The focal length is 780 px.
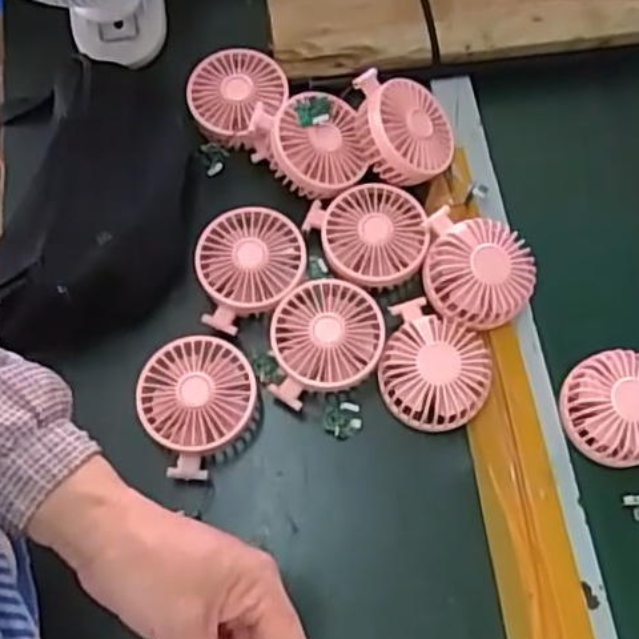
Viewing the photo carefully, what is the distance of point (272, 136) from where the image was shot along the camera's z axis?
0.667 meters

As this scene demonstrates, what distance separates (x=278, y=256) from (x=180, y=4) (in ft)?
1.201

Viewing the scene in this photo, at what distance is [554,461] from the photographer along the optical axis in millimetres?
608

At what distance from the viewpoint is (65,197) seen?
0.608 m

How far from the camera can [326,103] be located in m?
0.659

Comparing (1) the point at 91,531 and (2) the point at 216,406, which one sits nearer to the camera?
(1) the point at 91,531

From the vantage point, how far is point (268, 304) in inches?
24.90

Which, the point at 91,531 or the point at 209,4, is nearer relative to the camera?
the point at 91,531

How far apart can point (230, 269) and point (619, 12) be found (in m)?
0.460

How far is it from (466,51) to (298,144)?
199mm

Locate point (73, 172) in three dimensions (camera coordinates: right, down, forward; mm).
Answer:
(-193, -117, 618)

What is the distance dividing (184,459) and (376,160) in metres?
0.294

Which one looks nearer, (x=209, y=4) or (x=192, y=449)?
(x=192, y=449)

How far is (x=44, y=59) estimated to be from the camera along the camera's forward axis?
2.647 feet

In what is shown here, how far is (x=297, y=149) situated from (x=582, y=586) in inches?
16.30

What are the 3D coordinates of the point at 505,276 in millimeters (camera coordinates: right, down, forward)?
(149, -35, 616)

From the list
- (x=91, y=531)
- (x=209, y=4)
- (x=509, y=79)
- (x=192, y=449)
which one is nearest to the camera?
(x=91, y=531)

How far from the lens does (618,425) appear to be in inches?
23.20

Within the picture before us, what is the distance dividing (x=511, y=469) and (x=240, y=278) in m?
0.266

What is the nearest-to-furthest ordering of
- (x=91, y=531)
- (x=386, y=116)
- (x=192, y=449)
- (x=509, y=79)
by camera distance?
(x=91, y=531) → (x=192, y=449) → (x=386, y=116) → (x=509, y=79)

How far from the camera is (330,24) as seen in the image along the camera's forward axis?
0.708 m

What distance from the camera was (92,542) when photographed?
1.170 ft

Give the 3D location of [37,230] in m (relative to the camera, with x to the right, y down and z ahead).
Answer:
(-0.212, -0.068, 0.598)
